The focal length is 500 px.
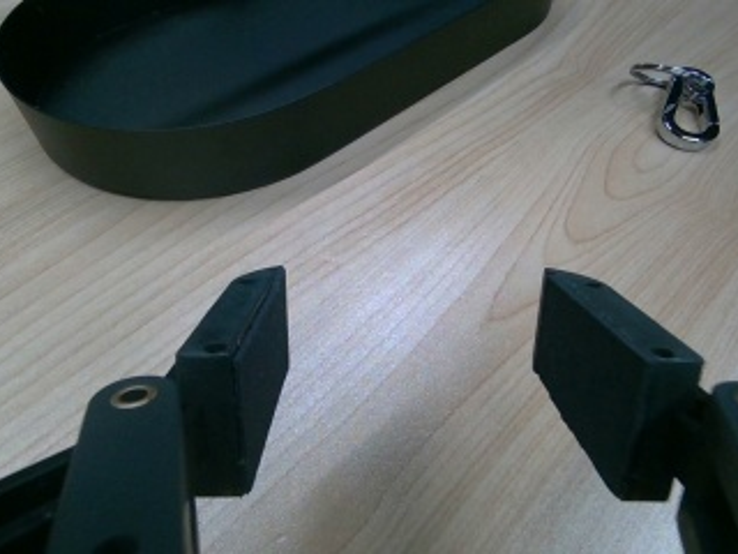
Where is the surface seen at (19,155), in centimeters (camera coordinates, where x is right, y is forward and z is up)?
(-14.0, 19.9, 4.9)

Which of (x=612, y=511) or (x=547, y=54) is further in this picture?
(x=547, y=54)

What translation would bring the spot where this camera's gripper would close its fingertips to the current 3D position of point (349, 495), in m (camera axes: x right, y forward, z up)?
(-0.013, 0.009, -0.046)

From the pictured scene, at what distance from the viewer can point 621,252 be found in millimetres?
170

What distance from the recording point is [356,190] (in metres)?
0.188

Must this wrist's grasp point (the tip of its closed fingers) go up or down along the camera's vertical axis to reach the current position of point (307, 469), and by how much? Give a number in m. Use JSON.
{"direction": "down", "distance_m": 0.041}

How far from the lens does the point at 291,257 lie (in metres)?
0.168

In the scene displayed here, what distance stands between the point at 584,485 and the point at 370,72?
15.4cm

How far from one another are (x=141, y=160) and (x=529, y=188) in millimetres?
139

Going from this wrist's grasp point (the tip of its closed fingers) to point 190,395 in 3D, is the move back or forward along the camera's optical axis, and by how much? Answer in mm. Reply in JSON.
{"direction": "back", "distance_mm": 43}

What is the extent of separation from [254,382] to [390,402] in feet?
0.218

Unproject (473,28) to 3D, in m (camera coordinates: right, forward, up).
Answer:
(0.047, 0.222, 0.110)

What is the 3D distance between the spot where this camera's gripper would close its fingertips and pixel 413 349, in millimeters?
37

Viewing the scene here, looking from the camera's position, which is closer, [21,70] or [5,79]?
[5,79]

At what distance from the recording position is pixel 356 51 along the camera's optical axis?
9.58 inches

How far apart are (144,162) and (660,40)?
25.5cm

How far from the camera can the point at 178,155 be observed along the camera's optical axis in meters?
0.167

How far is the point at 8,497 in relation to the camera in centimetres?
6.0

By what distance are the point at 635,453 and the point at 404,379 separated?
7.6 cm

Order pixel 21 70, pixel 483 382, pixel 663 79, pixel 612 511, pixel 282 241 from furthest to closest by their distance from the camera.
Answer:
pixel 663 79, pixel 21 70, pixel 282 241, pixel 483 382, pixel 612 511

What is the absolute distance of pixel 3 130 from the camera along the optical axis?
0.209 m

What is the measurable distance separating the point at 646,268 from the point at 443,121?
0.100 meters

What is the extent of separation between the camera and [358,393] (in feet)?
0.456

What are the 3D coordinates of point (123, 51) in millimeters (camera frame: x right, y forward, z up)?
(-119, 240, 109)

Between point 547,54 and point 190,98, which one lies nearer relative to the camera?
point 190,98

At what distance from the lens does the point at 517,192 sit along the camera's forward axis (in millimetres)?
187

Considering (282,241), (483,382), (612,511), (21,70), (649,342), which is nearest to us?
(649,342)
